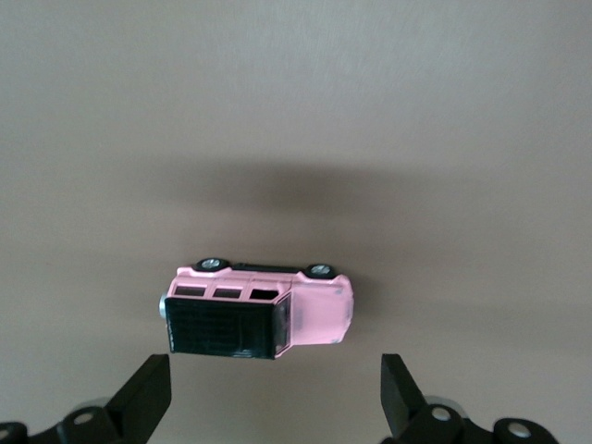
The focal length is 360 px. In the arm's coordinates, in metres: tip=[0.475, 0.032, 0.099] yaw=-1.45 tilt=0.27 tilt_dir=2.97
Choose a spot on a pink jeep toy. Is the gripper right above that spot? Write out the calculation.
Pink jeep toy: pixel (241, 310)
Spot straight below the gripper: (296, 260)
Gap right in the picture ≈ -0.030 m
Gap up in the picture ≈ -0.012 m
Picture right, in the arm's axes = (cos(yaw), sin(yaw)) = (cos(-1.45), sin(-1.45)) = (0.121, -0.993)
Picture up, in the arm's axes = (-sin(yaw), cos(yaw)) = (0.993, 0.121)
Move = gap right × picture right + gap up × picture up = -0.030 × (0.121, -0.993) + (-0.012) × (0.993, 0.121) = (-0.016, 0.028) m
New position = tip + move = (0.475, 0.032) + (-0.016, 0.028) = (0.459, 0.060) m
Distance to move = √((-0.016)² + 0.028²) = 0.032 m
Lined up (within 0.02 m)? 0.032 ≥ 0.02, so no
